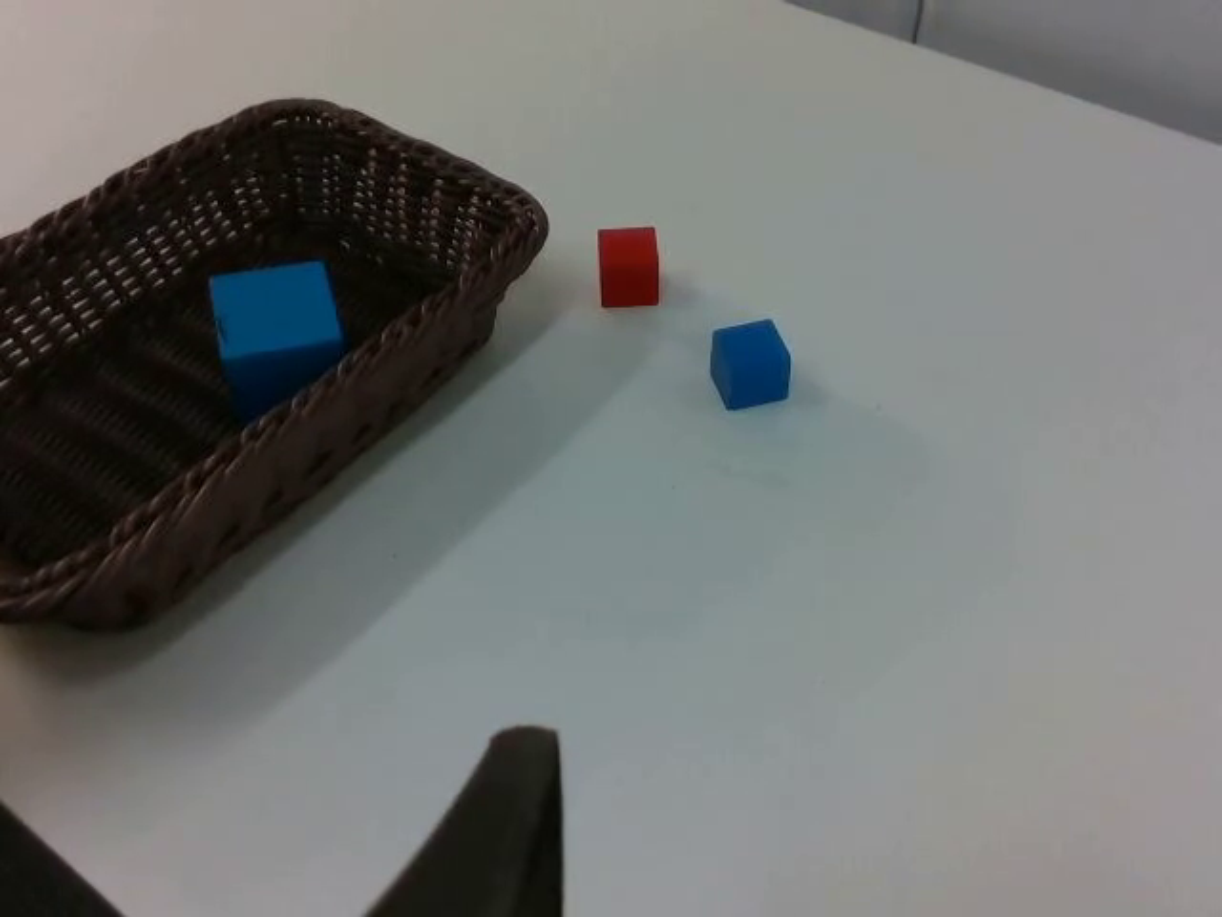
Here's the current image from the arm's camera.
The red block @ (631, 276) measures 1 inch across.
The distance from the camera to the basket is 20 inches.
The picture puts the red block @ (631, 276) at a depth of 23 inches.
